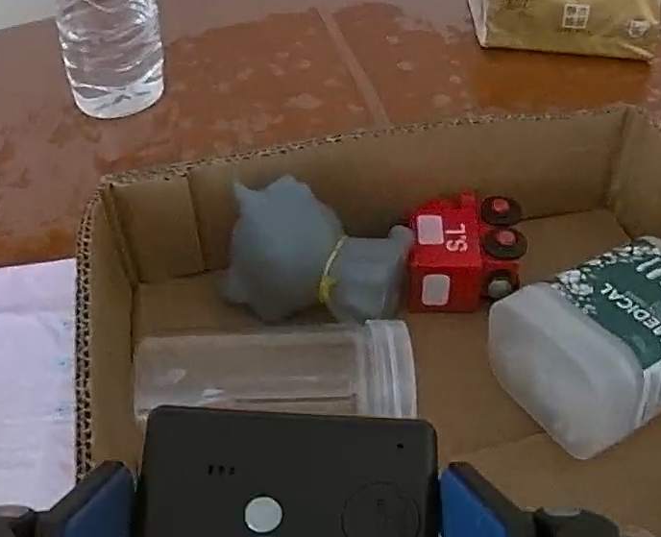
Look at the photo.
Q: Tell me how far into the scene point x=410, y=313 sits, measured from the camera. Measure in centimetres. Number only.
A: 30.0
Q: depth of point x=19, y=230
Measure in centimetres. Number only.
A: 35.8
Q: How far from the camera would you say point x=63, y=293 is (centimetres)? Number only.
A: 31.8
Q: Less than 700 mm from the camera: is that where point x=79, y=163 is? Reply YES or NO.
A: YES.
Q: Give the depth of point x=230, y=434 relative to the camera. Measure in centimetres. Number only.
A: 14.8
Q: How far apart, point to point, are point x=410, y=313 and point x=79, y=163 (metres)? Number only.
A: 0.219
